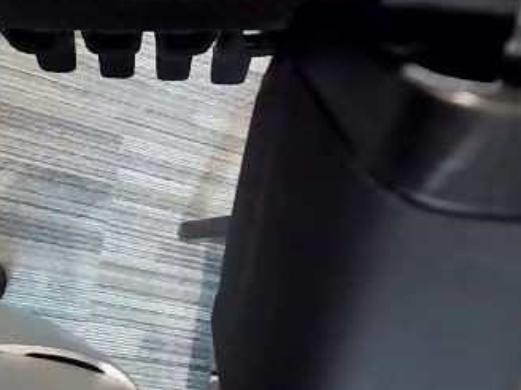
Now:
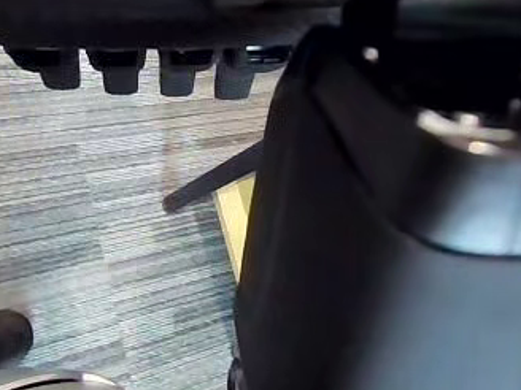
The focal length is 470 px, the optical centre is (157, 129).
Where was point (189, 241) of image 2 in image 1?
[189, 275]
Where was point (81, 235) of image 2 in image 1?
[89, 222]
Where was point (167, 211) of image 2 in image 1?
[180, 236]
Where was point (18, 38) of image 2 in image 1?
on the gripper
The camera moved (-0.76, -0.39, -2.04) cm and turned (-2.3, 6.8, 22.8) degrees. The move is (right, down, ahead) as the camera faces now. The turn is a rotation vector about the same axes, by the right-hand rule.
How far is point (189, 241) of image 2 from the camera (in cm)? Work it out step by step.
In image 1: (189, 275)
Lens distortion: small
Without the rotation = (189, 275) rotated by (2.3, -6.8, -22.8) degrees = (184, 242)
Parallax in x = 184 - 189 = -5 px, too small to triangulate
Depth ~ 60.1 cm
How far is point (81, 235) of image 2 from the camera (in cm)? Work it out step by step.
In image 1: (89, 222)
Lens distortion: small
Without the rotation = (89, 222) rotated by (2.3, -6.8, -22.8) degrees = (72, 235)
Parallax in x = 72 - 81 = -9 px, too small to triangulate
Depth ~ 55.7 cm
